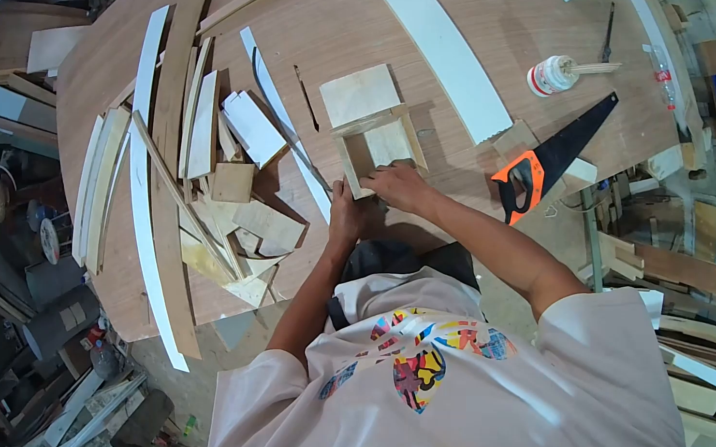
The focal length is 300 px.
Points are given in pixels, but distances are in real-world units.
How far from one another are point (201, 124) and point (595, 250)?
1.939 metres

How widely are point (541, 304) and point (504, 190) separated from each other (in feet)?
1.205

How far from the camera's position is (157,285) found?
0.728 m

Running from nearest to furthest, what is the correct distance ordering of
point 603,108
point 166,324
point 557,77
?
point 557,77
point 603,108
point 166,324

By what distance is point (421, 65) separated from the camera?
58.7 centimetres

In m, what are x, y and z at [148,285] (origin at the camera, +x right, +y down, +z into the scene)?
(-0.654, 0.191, 0.738)

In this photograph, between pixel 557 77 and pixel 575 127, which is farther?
pixel 575 127

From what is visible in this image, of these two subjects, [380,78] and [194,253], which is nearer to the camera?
[380,78]

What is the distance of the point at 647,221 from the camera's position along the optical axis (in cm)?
120.8

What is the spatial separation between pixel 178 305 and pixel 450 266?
29.48 inches

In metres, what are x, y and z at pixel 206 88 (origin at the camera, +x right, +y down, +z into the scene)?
(-0.378, -0.321, 0.603)

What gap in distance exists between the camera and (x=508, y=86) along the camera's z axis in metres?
0.585

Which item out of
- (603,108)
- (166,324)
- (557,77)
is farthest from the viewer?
(166,324)

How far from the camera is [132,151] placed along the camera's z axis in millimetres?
658

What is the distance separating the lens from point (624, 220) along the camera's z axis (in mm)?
1350

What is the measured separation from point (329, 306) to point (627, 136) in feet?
3.030

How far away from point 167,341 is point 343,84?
3.062 feet

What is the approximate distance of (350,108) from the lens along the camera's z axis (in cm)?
60.6

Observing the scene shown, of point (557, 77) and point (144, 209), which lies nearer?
point (557, 77)

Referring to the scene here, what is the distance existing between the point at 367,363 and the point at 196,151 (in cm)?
58.2

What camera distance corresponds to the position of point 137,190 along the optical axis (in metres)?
0.679

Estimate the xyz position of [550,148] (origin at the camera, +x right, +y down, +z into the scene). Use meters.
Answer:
(0.451, -0.178, 0.581)

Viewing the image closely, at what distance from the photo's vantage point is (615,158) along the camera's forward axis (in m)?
0.590
